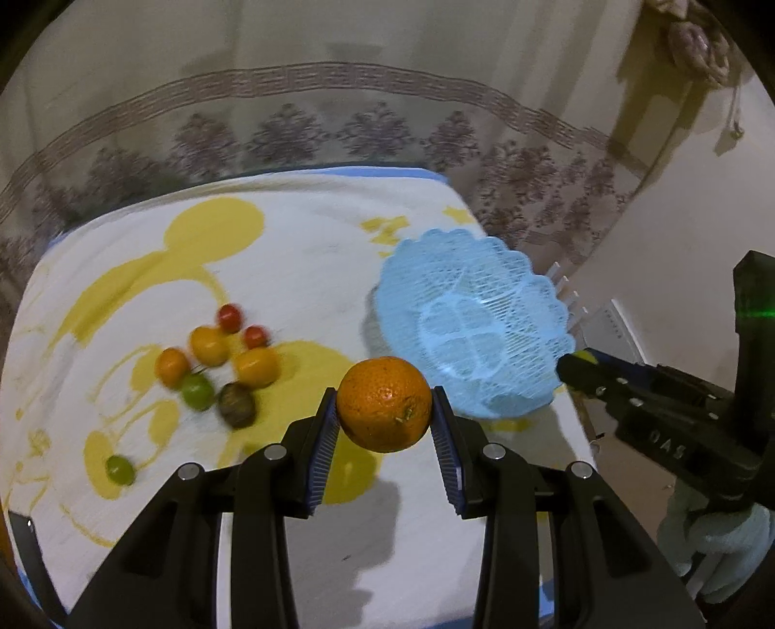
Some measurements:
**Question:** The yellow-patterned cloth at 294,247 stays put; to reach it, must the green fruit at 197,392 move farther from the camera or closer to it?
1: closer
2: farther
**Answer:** 2: farther

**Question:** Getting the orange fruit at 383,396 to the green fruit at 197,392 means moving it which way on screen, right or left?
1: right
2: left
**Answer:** 2: left

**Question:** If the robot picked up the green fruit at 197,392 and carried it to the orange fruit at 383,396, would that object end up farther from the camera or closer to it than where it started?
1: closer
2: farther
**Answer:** 1: closer

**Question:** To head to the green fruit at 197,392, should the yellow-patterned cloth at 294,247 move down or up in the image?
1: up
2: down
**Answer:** 2: down

